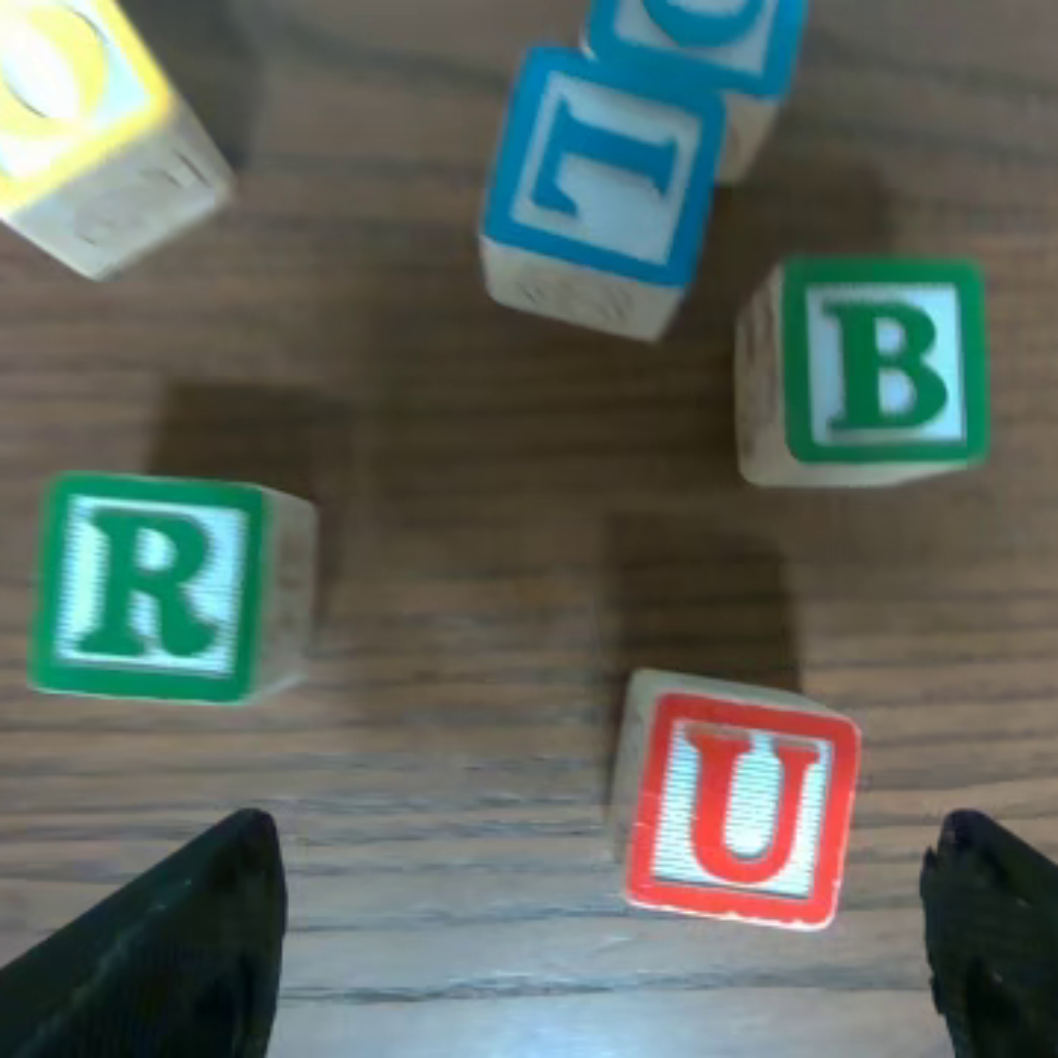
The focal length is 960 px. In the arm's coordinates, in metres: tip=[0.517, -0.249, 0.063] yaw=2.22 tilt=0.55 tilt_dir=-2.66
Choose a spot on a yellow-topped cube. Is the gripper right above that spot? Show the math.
Yellow-topped cube: pixel (72, 133)
Spot straight below the gripper: (552, 762)
Gap right in the picture ≈ -0.069 m
Gap up in the picture ≈ 0.089 m
Picture right, in the arm's axes = (cos(yaw), sin(yaw)) = (cos(2.22), sin(2.22)) = (-0.605, 0.797)
Picture up, in the arm's axes = (-sin(yaw), cos(yaw)) = (-0.797, -0.605)
Move = gap right · picture right + gap up · picture up = -0.069 · (-0.605, 0.797) + 0.089 · (-0.797, -0.605) = (-0.029, -0.109) m
New position = tip + move = (0.517, -0.249) + (-0.029, -0.109) = (0.488, -0.358) m
Length of the move = √((-0.029)² + (-0.109)²) = 0.113 m
Lined up (within 0.02 m)? 0.113 ≥ 0.02, so no
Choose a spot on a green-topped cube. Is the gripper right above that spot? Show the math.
Green-topped cube: pixel (174, 556)
Spot straight below the gripper: (552, 762)
Gap right in the picture ≈ -0.053 m
Gap up in the picture ≈ 0.031 m
Picture right, in the arm's axes = (cos(yaw), sin(yaw)) = (cos(2.22), sin(2.22)) = (-0.605, 0.797)
Picture up, in the arm's axes = (-sin(yaw), cos(yaw)) = (-0.797, -0.605)
Move = gap right · picture right + gap up · picture up = -0.053 · (-0.605, 0.797) + 0.031 · (-0.797, -0.605) = (0.007, -0.061) m
New position = tip + move = (0.517, -0.249) + (0.007, -0.061) = (0.524, -0.310) m
Length of the move = √(0.007² + (-0.061)²) = 0.061 m
Lined up (within 0.02 m)? 0.061 ≥ 0.02, so no
